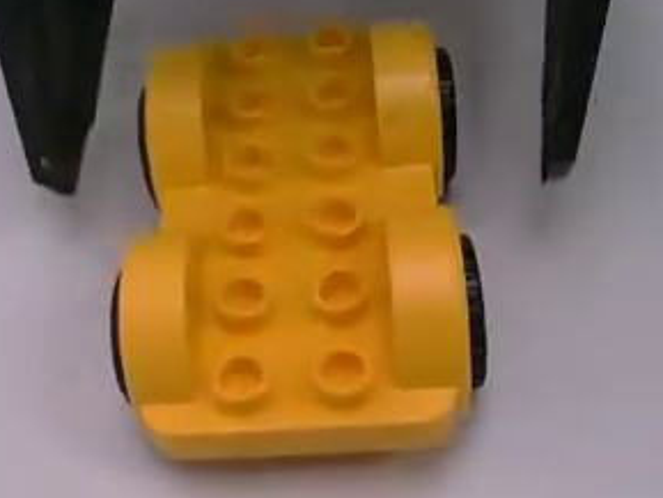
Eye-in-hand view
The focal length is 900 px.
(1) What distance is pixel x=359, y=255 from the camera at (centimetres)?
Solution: 15.8 centimetres
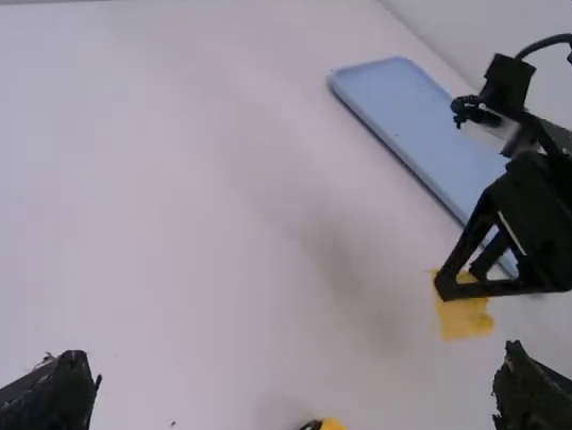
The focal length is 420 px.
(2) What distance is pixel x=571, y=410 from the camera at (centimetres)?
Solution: 6.9 centimetres
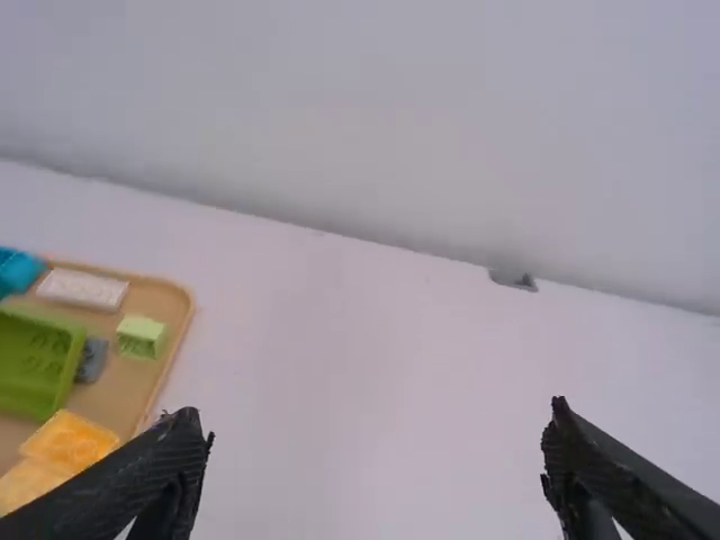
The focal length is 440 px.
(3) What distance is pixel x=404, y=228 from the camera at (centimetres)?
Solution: 58.5 centimetres
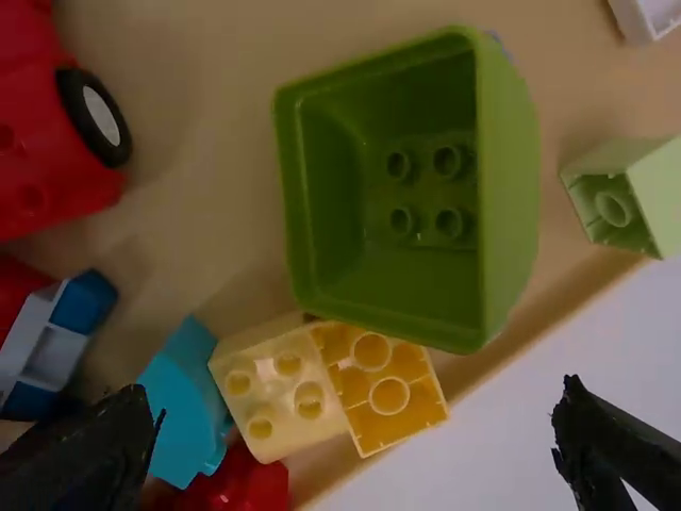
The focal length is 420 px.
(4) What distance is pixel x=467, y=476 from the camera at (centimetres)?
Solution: 17.0 centimetres
